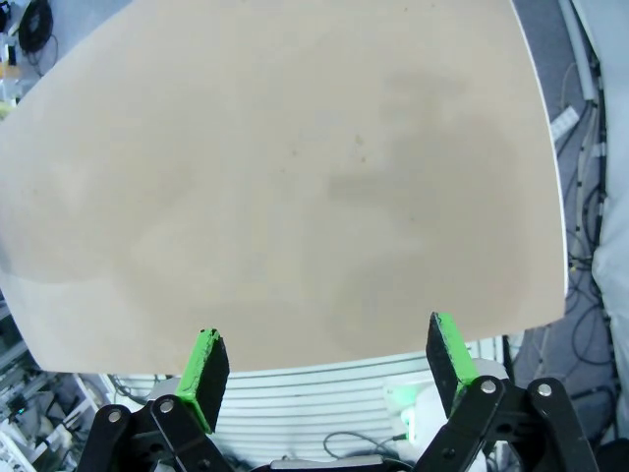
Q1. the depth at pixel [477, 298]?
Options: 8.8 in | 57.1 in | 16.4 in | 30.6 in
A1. 16.4 in

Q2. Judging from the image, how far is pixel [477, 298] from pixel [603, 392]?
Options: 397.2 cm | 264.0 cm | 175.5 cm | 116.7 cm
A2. 175.5 cm

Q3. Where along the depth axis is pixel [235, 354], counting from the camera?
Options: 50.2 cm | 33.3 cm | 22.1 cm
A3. 50.2 cm

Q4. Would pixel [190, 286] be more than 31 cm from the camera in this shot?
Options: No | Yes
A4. Yes

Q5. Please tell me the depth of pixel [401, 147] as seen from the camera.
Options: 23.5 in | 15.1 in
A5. 15.1 in

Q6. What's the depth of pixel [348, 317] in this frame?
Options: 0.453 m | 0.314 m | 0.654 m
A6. 0.453 m

